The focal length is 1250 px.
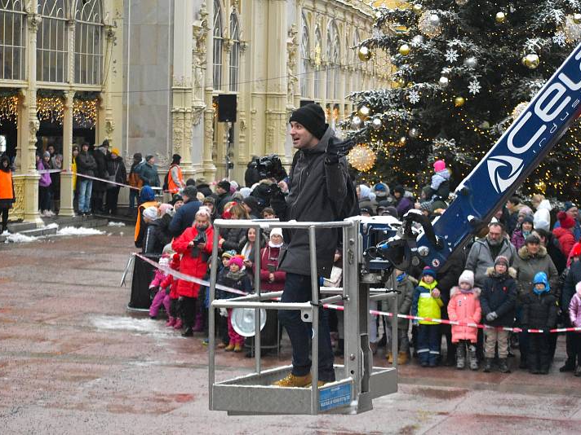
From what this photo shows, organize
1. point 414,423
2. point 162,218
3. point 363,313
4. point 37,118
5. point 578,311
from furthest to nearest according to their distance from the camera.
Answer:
point 37,118
point 162,218
point 578,311
point 414,423
point 363,313

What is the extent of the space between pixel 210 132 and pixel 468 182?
94.1 ft

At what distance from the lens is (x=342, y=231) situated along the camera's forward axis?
312 inches

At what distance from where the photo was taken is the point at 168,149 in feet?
111

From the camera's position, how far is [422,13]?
21.7 meters

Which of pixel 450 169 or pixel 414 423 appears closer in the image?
pixel 414 423

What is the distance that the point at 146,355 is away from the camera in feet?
51.5

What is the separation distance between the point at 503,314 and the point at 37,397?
5604 millimetres

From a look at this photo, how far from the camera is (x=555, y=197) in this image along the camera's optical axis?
74.0 ft

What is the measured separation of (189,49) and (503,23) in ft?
44.3

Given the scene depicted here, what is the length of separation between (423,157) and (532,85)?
2609mm

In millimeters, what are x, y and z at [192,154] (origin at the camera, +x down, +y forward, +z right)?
(-1779, 35162, -2743)

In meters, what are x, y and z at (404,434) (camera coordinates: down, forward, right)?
(2.12, 12.23, 1.11)

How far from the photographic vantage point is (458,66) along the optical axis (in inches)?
841

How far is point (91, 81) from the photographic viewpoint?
3242 cm

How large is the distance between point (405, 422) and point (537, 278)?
3359 mm

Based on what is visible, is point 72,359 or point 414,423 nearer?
point 414,423

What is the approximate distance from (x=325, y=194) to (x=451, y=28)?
14.5 m

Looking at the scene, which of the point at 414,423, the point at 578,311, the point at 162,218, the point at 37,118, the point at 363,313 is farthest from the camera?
the point at 37,118

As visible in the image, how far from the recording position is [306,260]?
781 cm

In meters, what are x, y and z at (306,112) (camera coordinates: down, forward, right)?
(-0.66, 7.82, 0.10)

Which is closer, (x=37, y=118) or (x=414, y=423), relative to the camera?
(x=414, y=423)

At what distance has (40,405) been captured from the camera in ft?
42.9
